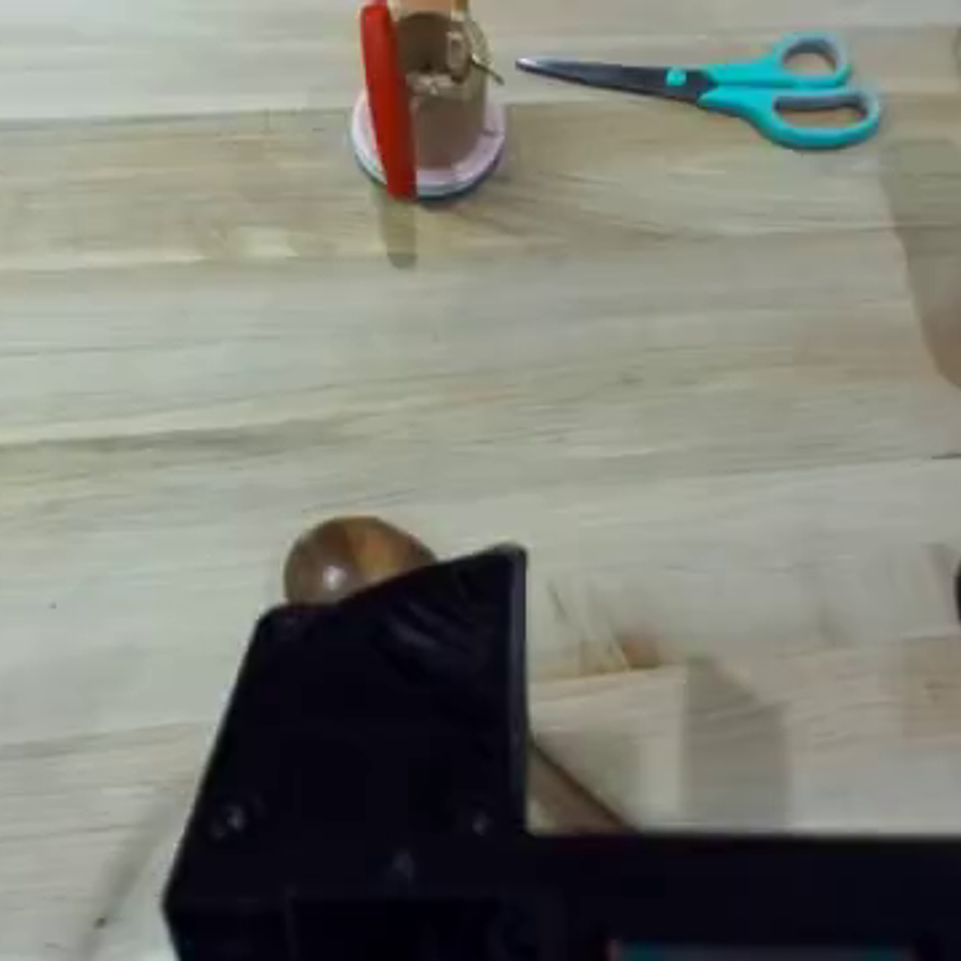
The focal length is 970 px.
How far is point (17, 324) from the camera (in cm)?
47.7
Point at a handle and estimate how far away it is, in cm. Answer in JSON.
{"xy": [754, 105], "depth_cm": 55.2}
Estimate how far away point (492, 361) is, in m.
0.497
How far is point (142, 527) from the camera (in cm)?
45.3
